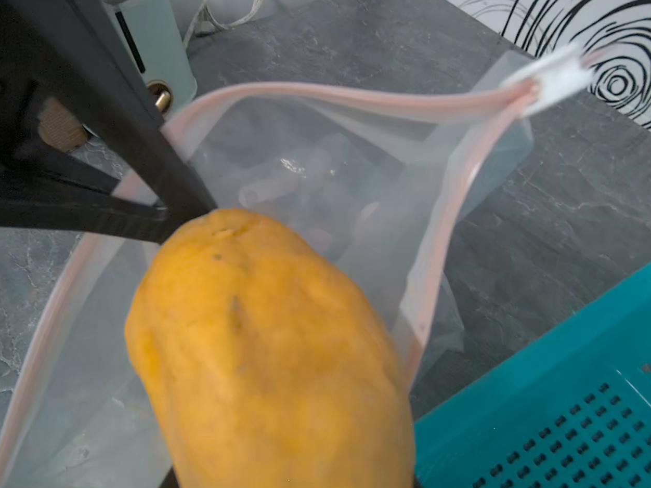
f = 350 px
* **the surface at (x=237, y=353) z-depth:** 60mm.
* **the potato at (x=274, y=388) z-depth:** 59mm.
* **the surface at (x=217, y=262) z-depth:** 71mm.
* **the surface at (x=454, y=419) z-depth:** 164mm.
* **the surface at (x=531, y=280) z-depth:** 325mm.
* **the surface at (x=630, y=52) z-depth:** 428mm.
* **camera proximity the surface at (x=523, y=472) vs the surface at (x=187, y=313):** The surface at (x=187, y=313).
